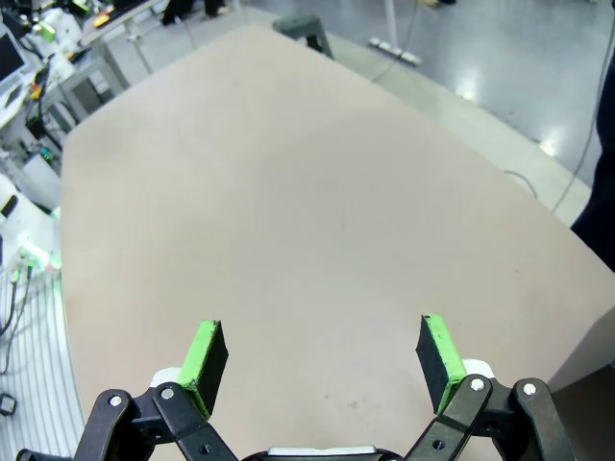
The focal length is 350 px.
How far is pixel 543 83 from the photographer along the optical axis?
1.796m

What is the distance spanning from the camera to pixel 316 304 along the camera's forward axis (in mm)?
355

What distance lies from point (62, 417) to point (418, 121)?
0.809 m

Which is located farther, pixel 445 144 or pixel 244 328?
pixel 445 144

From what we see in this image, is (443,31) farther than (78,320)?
Yes

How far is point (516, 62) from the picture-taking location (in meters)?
1.964

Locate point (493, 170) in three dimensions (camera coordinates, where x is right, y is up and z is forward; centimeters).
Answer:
(23.6, 8.7, 39.7)

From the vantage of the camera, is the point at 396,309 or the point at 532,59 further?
the point at 532,59

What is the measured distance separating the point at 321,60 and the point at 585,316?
2.011ft

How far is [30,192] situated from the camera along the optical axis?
183.8 centimetres

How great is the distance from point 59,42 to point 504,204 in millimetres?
3016

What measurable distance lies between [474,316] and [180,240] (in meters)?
0.366

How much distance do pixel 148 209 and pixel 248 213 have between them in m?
0.176

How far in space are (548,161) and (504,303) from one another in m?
1.575

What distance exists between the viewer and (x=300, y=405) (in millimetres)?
301

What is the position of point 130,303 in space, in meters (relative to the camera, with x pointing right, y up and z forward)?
(-0.229, -0.083, 0.411)

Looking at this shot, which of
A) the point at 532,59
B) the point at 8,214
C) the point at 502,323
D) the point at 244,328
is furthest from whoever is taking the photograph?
the point at 532,59

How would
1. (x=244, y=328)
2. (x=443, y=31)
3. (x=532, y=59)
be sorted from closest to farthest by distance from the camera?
(x=244, y=328), (x=532, y=59), (x=443, y=31)

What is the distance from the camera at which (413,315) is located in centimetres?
32.5

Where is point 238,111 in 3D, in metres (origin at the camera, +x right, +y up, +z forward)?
(-0.121, 0.225, 0.587)

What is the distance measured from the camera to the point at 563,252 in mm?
315

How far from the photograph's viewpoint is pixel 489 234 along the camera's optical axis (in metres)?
0.350

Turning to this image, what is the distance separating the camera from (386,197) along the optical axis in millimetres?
410
